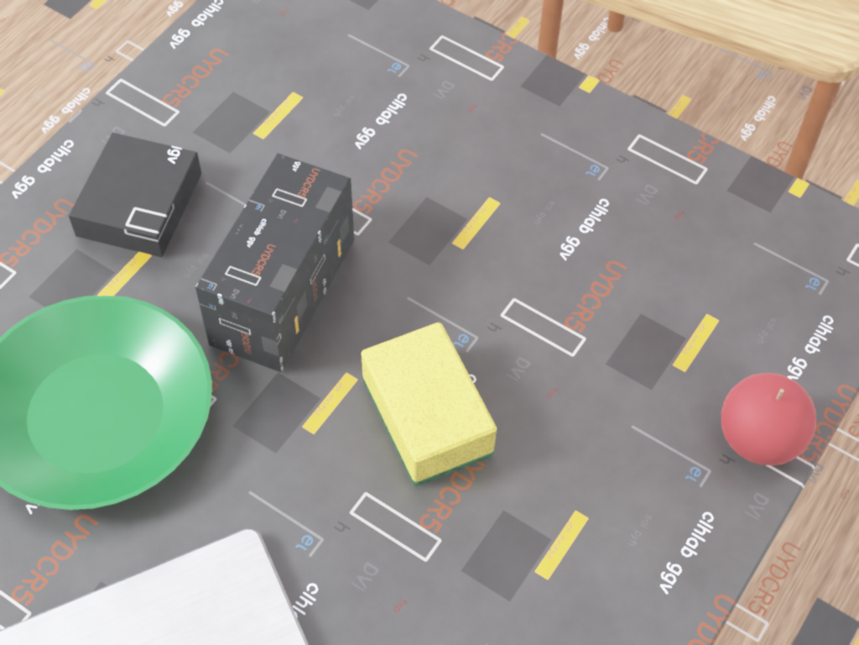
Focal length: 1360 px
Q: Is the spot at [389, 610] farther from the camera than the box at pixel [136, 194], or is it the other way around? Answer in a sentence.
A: The more distant is the box at pixel [136, 194].
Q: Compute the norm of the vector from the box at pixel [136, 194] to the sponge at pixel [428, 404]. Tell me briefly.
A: Around 0.277 m, point to point.
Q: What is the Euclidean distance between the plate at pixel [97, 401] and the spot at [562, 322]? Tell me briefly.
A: Looks like 0.327 m.
